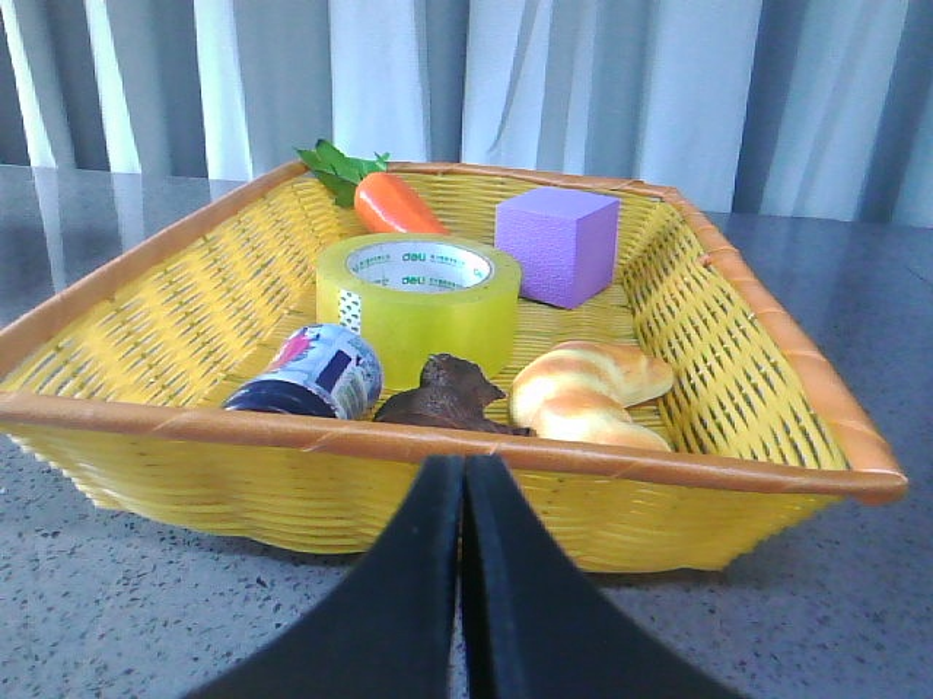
<question>Forward distance along the tool axis, fingertips to the tape? Write none for anything that's not in the picture.</question>
<answer>About 22 cm</answer>
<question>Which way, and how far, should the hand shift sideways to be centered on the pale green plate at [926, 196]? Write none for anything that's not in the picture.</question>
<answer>none</answer>
